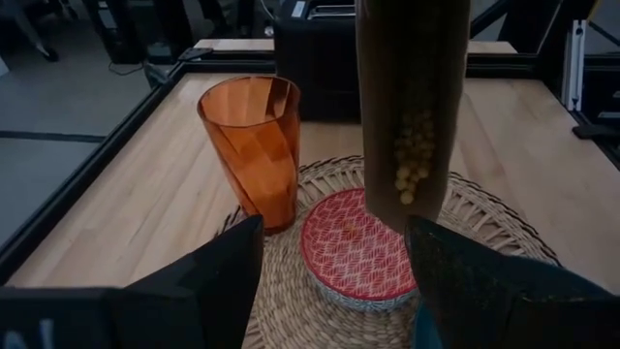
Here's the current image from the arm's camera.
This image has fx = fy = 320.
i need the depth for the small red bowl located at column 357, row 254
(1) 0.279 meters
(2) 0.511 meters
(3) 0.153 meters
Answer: 1
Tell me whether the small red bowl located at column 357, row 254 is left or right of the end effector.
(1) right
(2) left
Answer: 1
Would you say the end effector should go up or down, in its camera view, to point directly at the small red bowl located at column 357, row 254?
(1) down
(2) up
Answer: 1
